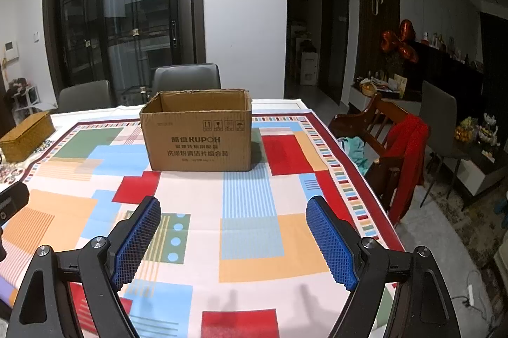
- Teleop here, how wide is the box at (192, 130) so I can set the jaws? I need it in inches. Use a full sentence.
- The width across the box at (192, 130) works out to 8.8 inches.
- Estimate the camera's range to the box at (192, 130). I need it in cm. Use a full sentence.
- The box at (192, 130) lies at roughly 42.4 centimeters from the camera.
